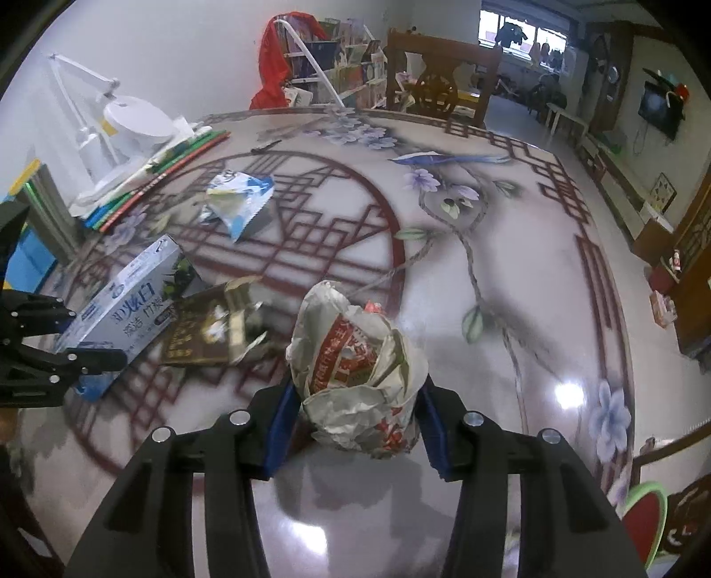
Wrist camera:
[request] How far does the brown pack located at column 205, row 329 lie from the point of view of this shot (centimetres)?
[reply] The camera is 15.5cm from the brown pack located at column 205, row 329.
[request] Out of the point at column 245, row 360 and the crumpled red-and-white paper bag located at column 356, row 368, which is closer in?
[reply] The crumpled red-and-white paper bag located at column 356, row 368 is nearer the lens.
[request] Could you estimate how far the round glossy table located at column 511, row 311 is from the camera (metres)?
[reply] 0.186m from the camera.
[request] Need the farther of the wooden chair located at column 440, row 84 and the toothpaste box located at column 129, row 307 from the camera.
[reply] It's the wooden chair.
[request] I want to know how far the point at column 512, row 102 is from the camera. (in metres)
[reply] 3.309m or so.
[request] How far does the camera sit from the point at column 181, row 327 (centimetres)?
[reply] Around 16.0cm.
